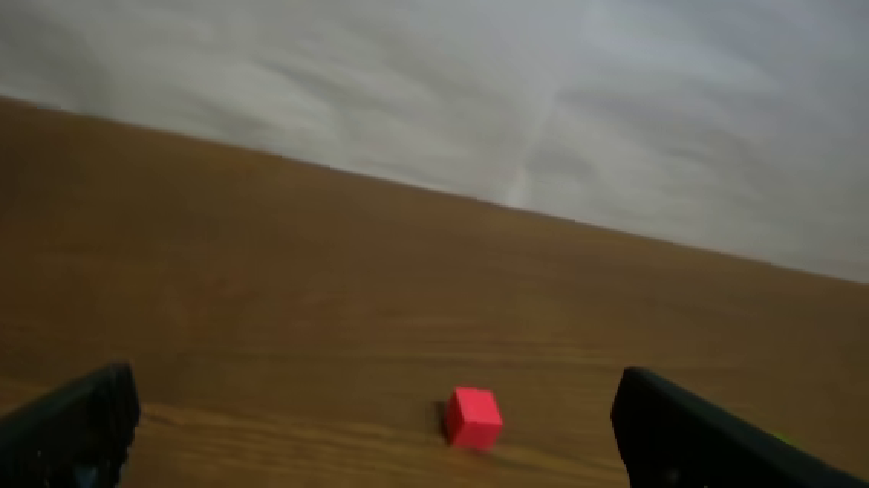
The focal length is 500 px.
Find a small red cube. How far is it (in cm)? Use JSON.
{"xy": [473, 418], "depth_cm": 30.3}
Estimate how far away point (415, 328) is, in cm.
40.6
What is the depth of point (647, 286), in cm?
57.9
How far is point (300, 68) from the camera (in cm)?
58.7
